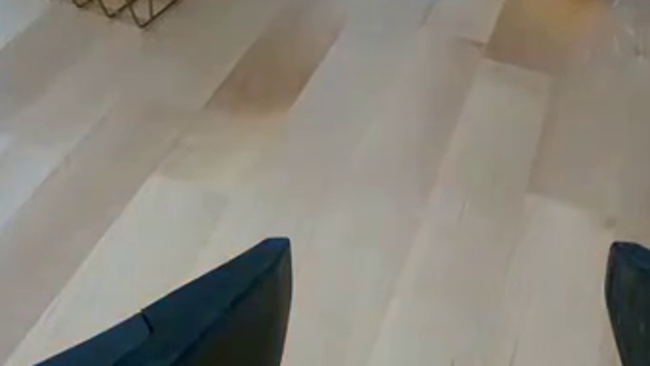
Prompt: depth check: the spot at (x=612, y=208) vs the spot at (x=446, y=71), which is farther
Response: the spot at (x=446, y=71)

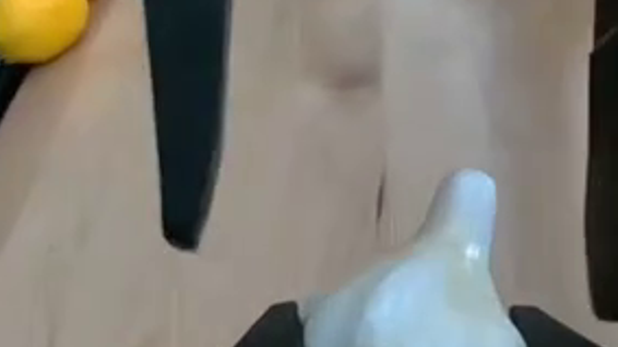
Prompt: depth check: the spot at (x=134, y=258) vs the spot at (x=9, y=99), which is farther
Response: the spot at (x=9, y=99)

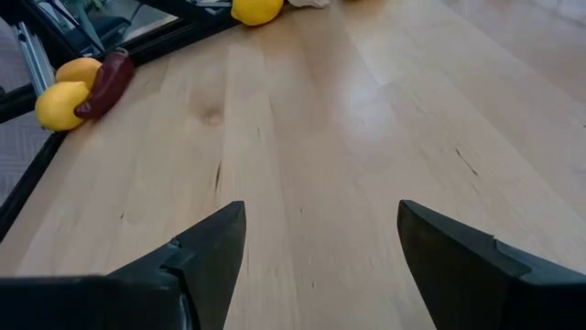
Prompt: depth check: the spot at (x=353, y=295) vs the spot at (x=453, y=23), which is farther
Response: the spot at (x=453, y=23)

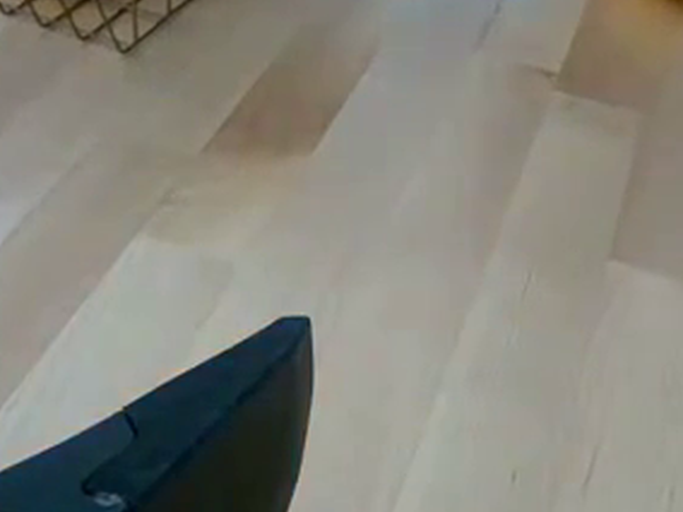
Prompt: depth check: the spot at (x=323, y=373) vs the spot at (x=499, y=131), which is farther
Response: the spot at (x=499, y=131)

